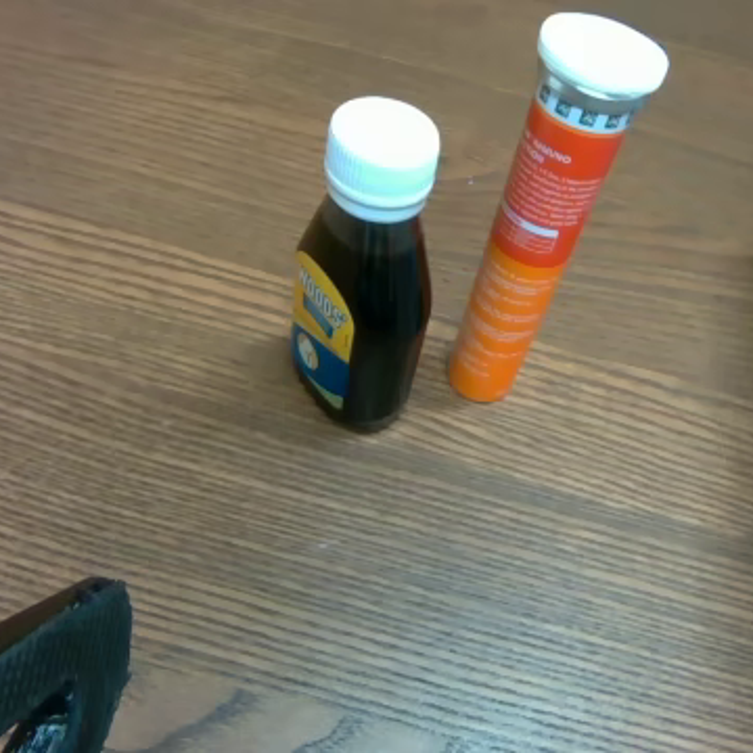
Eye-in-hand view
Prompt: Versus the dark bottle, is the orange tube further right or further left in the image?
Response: right

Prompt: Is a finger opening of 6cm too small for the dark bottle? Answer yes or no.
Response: no

